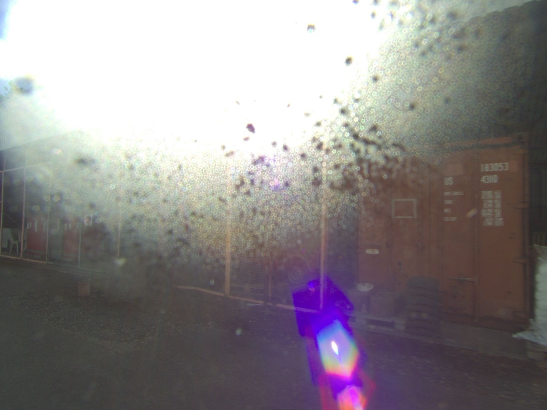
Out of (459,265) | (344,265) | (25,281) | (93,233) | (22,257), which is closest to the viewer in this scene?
(459,265)

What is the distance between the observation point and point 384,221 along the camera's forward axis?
17.7 feet

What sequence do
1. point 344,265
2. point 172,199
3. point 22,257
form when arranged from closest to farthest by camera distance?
point 344,265
point 172,199
point 22,257

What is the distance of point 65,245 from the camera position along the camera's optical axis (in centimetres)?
1140

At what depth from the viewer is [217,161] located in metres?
19.4

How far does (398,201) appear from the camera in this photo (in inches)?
208

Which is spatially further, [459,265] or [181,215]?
[181,215]

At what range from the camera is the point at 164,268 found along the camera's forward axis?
22.3ft

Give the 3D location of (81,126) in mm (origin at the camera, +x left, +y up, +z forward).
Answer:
(5322, 2084, 9613)

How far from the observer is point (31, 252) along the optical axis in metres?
12.3

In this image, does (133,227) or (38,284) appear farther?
(133,227)

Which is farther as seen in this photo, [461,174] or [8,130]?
[8,130]

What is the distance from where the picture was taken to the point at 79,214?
36.5 feet

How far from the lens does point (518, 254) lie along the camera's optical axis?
4.34 meters

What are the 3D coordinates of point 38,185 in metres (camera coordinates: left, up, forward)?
(19.51, 1.56, 28.96)

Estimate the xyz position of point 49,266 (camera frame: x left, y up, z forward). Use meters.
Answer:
(6.62, -1.76, 10.25)

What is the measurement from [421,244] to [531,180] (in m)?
1.62

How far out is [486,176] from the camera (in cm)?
460

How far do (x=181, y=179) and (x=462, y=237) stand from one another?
18.5 ft

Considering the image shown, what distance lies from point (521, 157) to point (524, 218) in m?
0.79

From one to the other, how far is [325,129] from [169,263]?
406 cm

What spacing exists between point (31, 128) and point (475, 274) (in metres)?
13.4

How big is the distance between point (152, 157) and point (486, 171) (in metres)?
18.1
